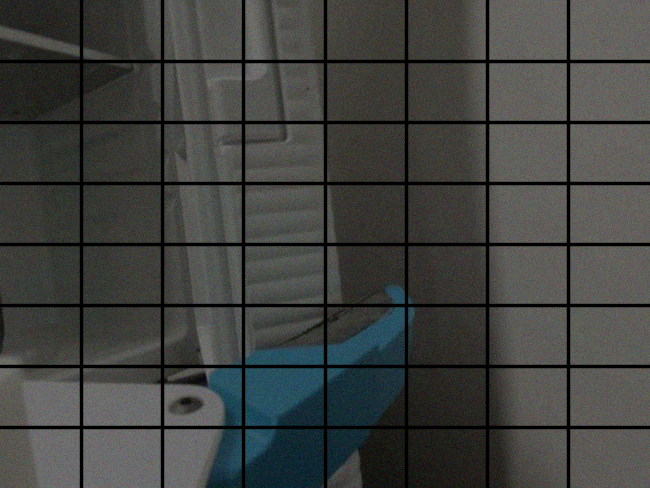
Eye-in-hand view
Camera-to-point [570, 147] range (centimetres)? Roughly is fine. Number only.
15
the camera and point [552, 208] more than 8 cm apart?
Yes.
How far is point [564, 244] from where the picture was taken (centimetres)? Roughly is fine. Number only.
15
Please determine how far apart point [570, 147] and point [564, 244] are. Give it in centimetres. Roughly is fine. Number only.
3
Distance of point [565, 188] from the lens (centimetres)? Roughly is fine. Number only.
15
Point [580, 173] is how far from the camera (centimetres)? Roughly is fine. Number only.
15
